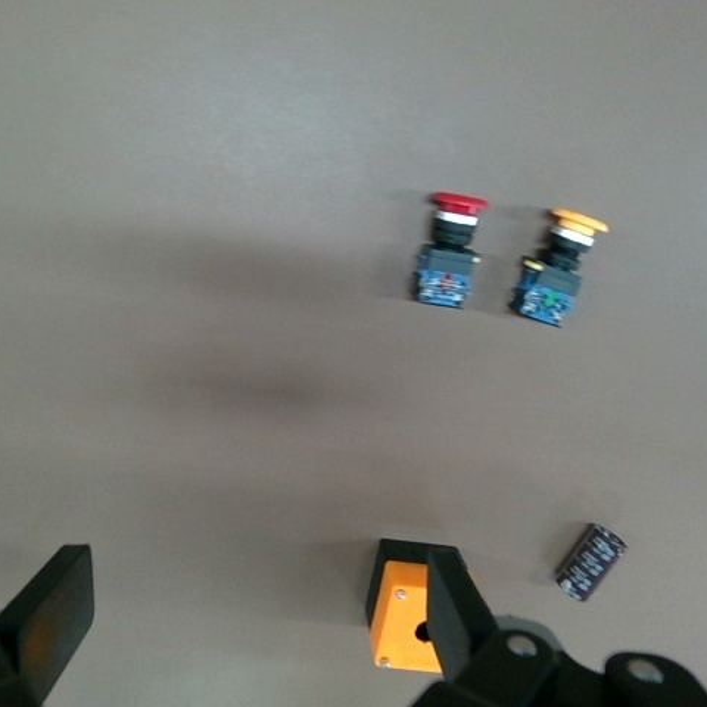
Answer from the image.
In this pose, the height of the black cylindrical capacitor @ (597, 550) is 3 centimeters.
